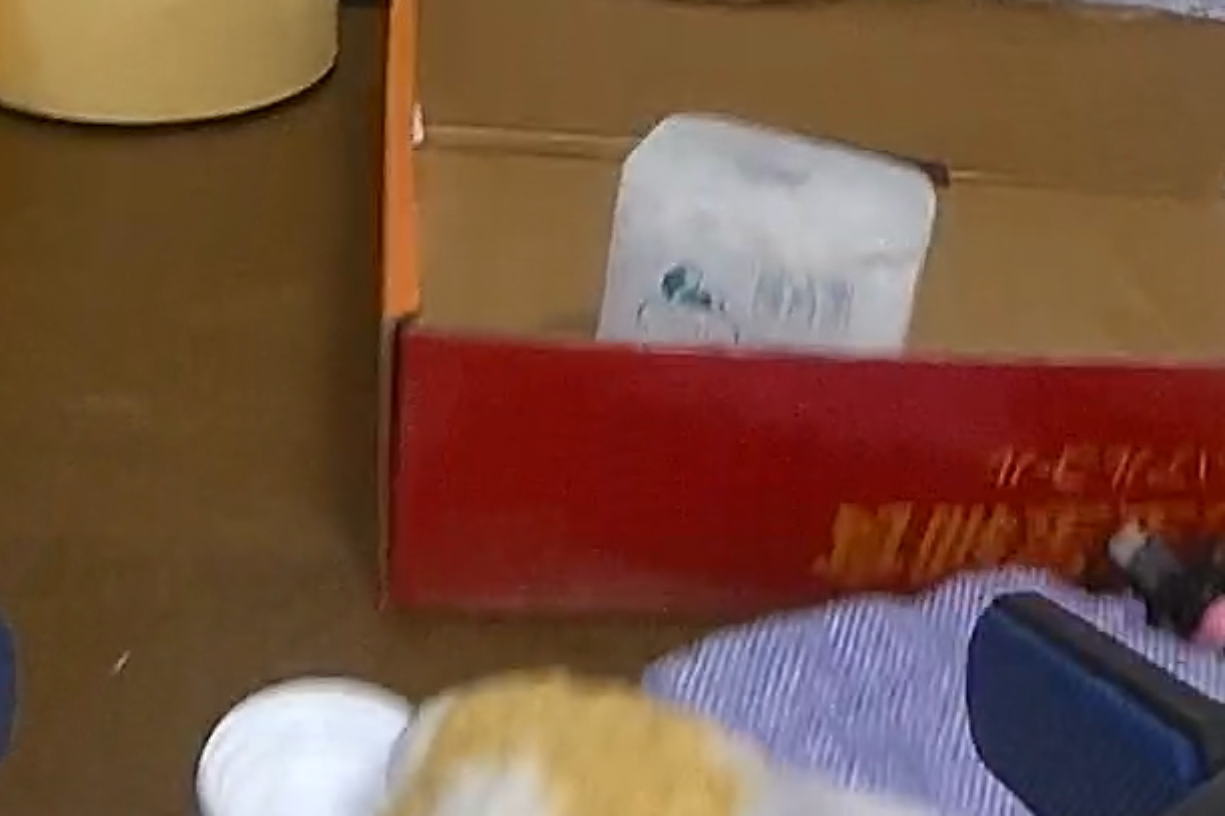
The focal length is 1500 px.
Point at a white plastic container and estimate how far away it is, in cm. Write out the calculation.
Position in the image: (766, 235)
Opposite edges: (613, 221), (923, 274)
Apparent span = sqrt((923 - 613)^2 + (274 - 221)^2) = 314 px
True span ≈ 6.3 cm
Distance = focal length * true span / apparent span = 1500 * 6.3 / 314 = 30.1 cm
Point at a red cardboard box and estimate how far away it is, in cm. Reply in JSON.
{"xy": [1027, 486], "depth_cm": 28.9}
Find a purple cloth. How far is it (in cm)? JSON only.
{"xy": [827, 666], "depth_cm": 24.9}
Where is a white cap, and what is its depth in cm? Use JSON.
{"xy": [295, 766], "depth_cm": 24.2}
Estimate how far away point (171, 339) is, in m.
0.386
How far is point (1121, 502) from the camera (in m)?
0.294
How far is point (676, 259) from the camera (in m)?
0.296
